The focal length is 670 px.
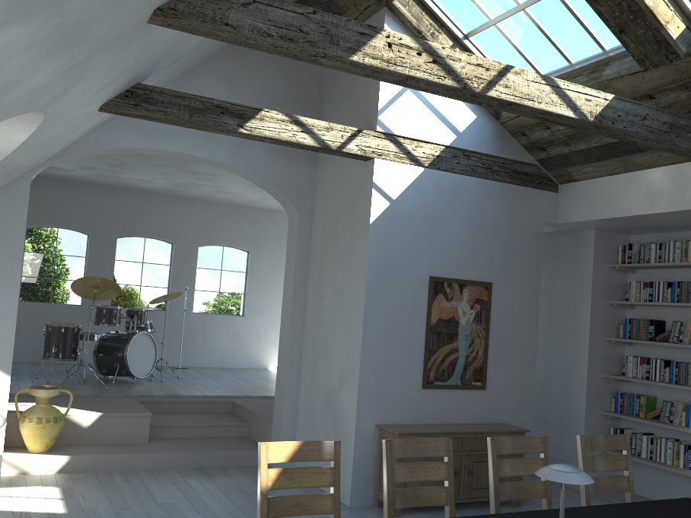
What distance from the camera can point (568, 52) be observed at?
5.88 meters

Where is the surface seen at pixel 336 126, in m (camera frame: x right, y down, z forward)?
(-0.08, -1.16, 5.93)

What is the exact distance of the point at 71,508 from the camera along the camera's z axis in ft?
17.2

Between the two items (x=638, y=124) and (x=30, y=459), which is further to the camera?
(x=30, y=459)

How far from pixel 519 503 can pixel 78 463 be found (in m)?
4.15

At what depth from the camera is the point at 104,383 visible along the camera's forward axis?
874 cm

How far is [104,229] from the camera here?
11.1 m

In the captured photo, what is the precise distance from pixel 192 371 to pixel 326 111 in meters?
5.60

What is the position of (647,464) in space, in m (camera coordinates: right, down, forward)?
(3.15, 2.14, 7.05)

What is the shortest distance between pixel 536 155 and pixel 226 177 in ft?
14.9

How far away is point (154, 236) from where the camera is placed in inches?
453

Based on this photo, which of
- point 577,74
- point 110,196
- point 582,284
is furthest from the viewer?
point 110,196

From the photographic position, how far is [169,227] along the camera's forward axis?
38.1ft

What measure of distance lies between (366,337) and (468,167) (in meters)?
1.96

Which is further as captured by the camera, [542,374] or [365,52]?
[542,374]

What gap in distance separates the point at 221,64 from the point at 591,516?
5280mm

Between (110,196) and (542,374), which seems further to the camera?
(110,196)

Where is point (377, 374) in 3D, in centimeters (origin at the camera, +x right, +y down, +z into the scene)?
(29, 103, 603)

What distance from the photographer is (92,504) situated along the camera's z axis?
5371 mm

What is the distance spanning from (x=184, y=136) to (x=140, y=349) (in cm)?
369

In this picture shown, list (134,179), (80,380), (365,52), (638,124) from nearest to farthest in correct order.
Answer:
(365,52)
(638,124)
(80,380)
(134,179)

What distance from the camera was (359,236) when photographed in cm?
619

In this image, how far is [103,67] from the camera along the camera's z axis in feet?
12.4
